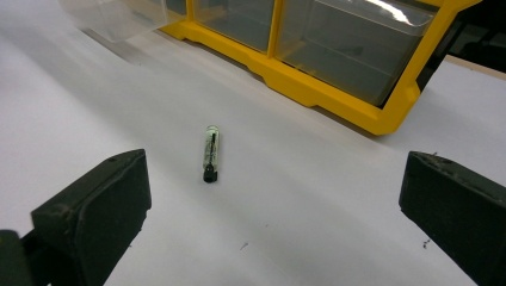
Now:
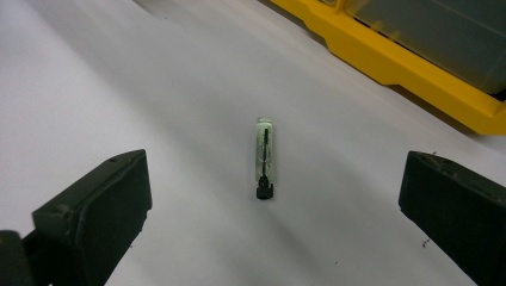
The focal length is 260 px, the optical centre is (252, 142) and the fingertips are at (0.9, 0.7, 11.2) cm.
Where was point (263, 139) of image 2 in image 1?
[211, 139]
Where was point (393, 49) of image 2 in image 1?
[312, 81]
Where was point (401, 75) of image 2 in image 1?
[318, 98]
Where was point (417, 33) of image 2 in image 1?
[325, 70]
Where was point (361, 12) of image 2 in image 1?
[287, 58]
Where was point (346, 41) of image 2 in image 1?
[278, 77]
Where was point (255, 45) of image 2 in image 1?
[209, 82]
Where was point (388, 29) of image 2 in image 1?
[308, 68]
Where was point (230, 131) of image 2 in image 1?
[185, 136]
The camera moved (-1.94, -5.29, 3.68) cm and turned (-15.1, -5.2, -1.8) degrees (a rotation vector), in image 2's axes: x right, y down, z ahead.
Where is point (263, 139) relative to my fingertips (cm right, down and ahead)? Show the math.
Match in image 1: (211, 139)
Lens distortion: small
Corrected for the turn = (211, 139) rotated by (15.1, 5.2, 1.8) degrees = (235, 68)
Disparity in y = 68 - 139 = -71 px
Pixels from centre = 68 - 142 = -74 px
Depth = (focal length * move down - pixels from centre * move ahead) / disparity = (260 * (-5.29) - (-74) * 3.68) / (-71) = (-1375.4 - (-272.32)) / (-71) = -1103.08 / (-71) = 15.5 cm
Right of the camera = (x - centre x) * depth / focal length = (263 - 252) * 15.5 / 260 = 0.7 cm
Down from the camera = (y - centre y) * depth / focal length = (139 - 142) * 15.5 / 260 = -0.2 cm
From the fingertips = (right, down, depth) - fingertips = (0.7, -0.2, 15.5) - (0.9, 0.7, 11.2) = (-0.2, -0.9, 4.3) cm
If I closed now, would that point be between the fingertips? no
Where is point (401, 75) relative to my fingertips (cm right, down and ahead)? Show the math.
Match in image 1: (318, 98)
Lens distortion: small
Corrected for the turn = (318, 98) rotated by (15.1, 5.2, 1.8) degrees = (354, 23)
Disparity in y = 23 - 75 = -52 px
Pixels from centre = 23 - 142 = -119 px
Depth = (focal length * move down - pixels from centre * move ahead) / disparity = (260 * (-5.29) - (-119) * 3.68) / (-52) = (-1375.4 - (-437.92)) / (-52) = -937.48 / (-52) = 18.0 cm
Right of the camera = (x - centre x) * depth / focal length = (401 - 252) * 18.0 / 260 = 10.3 cm
Down from the camera = (y - centre y) * depth / focal length = (75 - 142) * 18.0 / 260 = -4.6 cm
From the fingertips = (right, down, depth) - fingertips = (10.3, -4.6, 18.0) - (0.9, 0.7, 11.2) = (9.4, -5.3, 6.8) cm
If I closed now, would that point be between the fingertips? no
